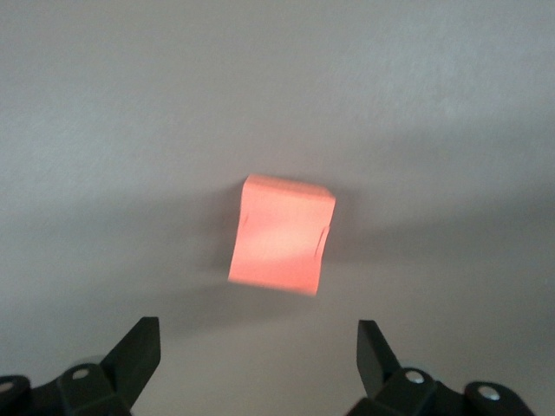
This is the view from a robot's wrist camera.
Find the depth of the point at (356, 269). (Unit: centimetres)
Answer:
It's about 27.0 cm away.
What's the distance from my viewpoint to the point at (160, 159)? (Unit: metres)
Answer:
Estimated at 0.255 m.
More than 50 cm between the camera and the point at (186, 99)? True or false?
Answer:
False.
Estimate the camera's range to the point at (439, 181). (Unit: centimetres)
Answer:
25.7 cm from the camera.
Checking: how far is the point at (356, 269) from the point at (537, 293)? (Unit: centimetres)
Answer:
About 15.1 cm.
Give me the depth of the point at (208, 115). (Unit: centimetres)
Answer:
Roughly 24.8 cm from the viewpoint.
